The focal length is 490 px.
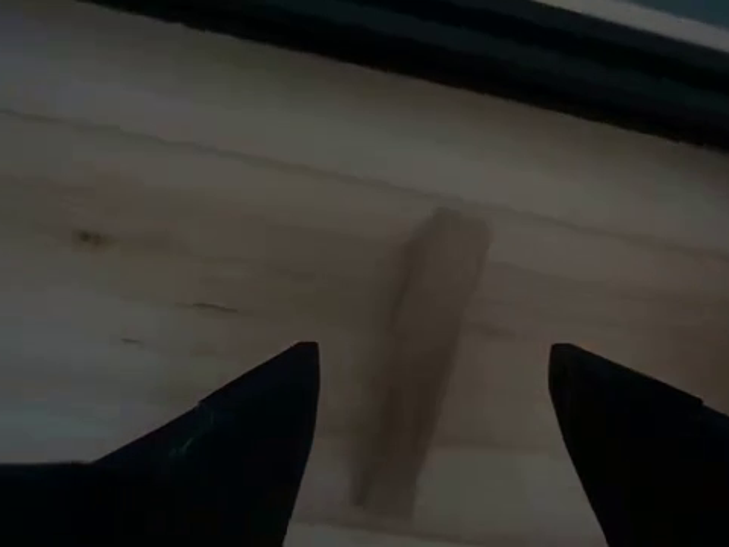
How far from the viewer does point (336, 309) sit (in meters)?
0.15

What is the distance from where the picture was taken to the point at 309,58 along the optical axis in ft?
0.49

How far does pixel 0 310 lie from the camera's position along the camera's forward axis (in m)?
0.14

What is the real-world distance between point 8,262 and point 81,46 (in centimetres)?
6.4

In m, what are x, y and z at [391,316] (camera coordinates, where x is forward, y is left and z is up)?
(0.147, -0.008, -0.013)

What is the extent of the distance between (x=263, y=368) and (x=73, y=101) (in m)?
0.11

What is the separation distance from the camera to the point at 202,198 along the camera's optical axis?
145mm

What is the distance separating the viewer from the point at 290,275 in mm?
145

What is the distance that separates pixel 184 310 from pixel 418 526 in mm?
92

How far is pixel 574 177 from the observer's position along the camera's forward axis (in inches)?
6.03

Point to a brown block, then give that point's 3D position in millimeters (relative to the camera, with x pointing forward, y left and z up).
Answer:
[426,306], at (148, -19, -10)

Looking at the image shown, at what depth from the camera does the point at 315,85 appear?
14.9 cm

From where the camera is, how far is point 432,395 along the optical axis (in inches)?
5.75

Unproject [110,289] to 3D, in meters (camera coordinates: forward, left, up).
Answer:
(0.142, 0.071, -0.005)

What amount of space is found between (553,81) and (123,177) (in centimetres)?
12.8
